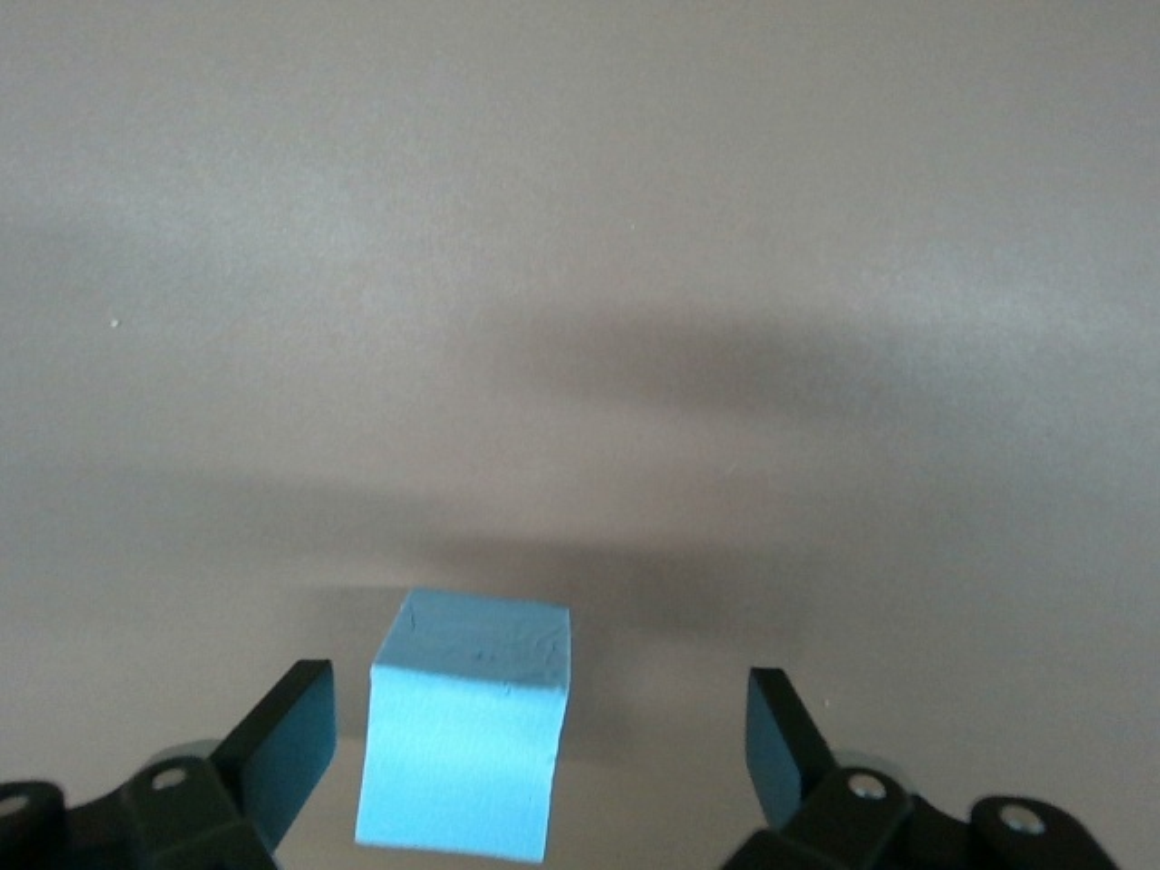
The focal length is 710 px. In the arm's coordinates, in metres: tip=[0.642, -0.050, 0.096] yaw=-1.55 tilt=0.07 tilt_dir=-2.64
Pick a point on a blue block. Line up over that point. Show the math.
Blue block: pixel (468, 671)
Going straight down, the gripper lands at: (549, 573)
Offset right in the picture ≈ -0.022 m
Offset up in the picture ≈ -0.011 m
Picture right, in the arm's axes = (cos(yaw), sin(yaw)) = (cos(-1.55), sin(-1.55)) = (0.021, -1.000)
Picture up, in the arm's axes = (-sin(yaw), cos(yaw)) = (1.000, 0.021)
Move = offset right · picture right + offset up · picture up = -0.022 · (0.021, -1.000) + (-0.011) · (1.000, 0.021) = (-0.011, 0.022) m
Target = tip + move = (0.642, -0.050) + (-0.011, 0.022) = (0.631, -0.028) m
Length of the move = √((-0.011)² + 0.022²) = 0.025 m
Lined up already (within 0.02 m)? 0.025 ≥ 0.02, so no
